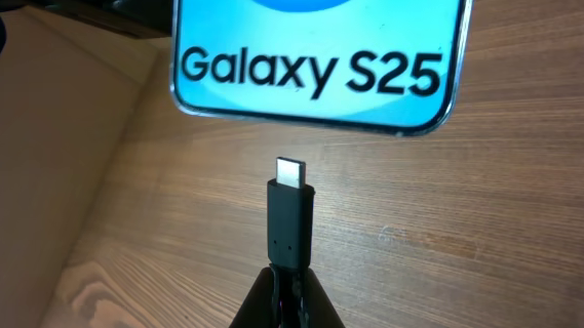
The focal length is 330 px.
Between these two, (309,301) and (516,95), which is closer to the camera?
(309,301)

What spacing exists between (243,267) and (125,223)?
0.355m

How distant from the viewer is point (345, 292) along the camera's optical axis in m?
0.350

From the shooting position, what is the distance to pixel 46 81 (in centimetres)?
69.8

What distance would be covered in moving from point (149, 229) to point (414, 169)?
48.5cm

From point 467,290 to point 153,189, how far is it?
56.8cm

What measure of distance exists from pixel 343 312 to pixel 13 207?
0.707 metres

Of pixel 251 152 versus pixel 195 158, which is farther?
pixel 195 158

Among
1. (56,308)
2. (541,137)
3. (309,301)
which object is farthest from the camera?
(56,308)

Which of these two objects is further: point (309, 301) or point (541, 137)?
point (541, 137)

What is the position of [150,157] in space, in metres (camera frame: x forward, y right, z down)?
(0.715, -0.306, -0.014)

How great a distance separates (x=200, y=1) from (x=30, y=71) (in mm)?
796

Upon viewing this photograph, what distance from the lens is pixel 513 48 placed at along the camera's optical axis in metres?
0.343

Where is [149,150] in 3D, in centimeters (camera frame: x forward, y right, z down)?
(72.9, -31.5, -3.0)

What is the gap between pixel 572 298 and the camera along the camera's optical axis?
9.78 inches

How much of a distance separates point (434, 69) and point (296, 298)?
0.064 meters

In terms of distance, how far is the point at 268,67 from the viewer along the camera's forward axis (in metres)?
0.081

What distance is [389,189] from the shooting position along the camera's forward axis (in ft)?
1.202

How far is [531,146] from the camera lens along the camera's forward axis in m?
0.301

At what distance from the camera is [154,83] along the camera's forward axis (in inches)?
33.48

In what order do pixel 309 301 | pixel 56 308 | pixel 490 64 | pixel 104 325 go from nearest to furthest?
pixel 309 301
pixel 490 64
pixel 104 325
pixel 56 308

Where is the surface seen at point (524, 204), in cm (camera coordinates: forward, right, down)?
(28.7, 20.1, 3.5)

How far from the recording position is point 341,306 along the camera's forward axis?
34.8cm
